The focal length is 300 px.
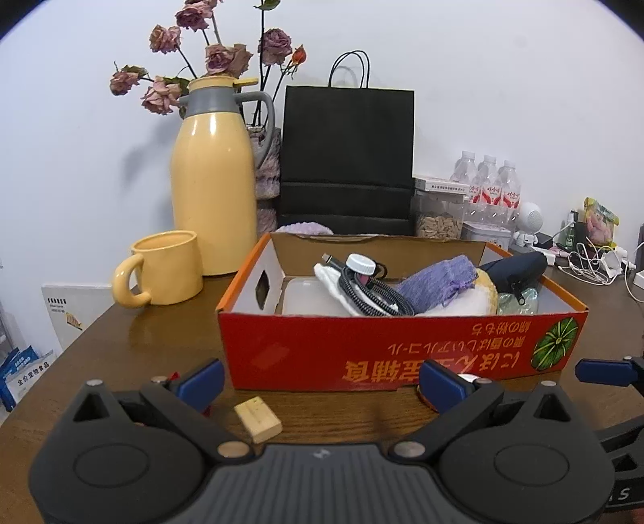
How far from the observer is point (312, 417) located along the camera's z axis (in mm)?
203

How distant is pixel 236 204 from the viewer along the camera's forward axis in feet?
1.39

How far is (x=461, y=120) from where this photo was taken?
58.0 cm

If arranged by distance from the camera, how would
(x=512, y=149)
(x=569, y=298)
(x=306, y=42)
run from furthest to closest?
(x=512, y=149)
(x=306, y=42)
(x=569, y=298)

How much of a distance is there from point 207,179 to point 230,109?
0.394 ft

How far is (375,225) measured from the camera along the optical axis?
57.7 centimetres

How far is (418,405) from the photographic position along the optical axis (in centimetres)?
21.2

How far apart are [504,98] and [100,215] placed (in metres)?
1.16

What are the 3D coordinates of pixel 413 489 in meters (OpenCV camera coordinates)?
(0.017, 0.038, 0.046)

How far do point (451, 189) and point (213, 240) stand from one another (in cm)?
42.9

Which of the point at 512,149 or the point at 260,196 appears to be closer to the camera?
the point at 260,196

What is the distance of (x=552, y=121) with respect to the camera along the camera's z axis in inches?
21.57

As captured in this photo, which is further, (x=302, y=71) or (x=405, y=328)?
(x=302, y=71)

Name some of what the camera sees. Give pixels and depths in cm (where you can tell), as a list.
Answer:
- coiled black cable (362, 294)
- black pouch (519, 268): 26.4 cm
- brown wooden table (161, 335): 29.3 cm
- red cardboard box (362, 347): 20.3 cm
- yellow thermos jug (213, 177): 38.9 cm
- white-capped bottle (361, 264): 29.6 cm

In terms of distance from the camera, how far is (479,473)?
1.84 inches

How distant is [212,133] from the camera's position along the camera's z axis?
0.37 meters

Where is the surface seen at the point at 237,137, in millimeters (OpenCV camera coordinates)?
(-128, -231, 395)

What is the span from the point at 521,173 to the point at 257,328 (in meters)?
0.79
